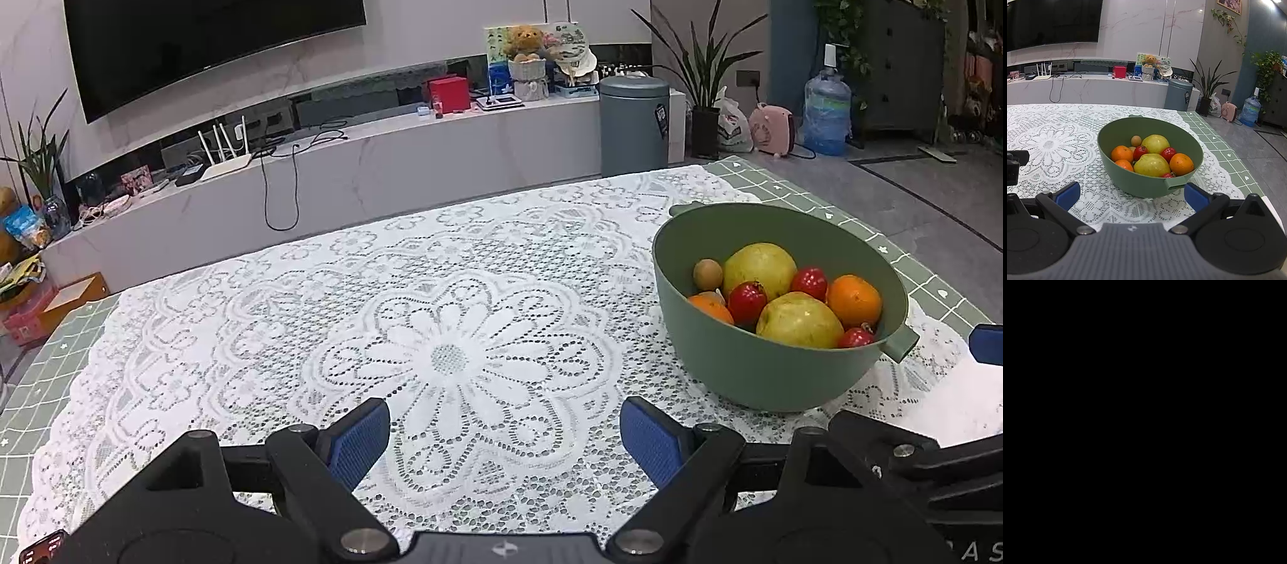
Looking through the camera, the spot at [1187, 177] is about 22.6 cm away.
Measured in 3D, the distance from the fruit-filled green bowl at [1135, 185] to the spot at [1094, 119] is 34.4 cm.
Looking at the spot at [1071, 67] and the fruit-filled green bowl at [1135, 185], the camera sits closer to the fruit-filled green bowl at [1135, 185].
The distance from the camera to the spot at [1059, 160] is 31.9 cm.
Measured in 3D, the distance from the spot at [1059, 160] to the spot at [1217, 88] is 226.7 cm.
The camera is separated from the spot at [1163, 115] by 62.2 cm.
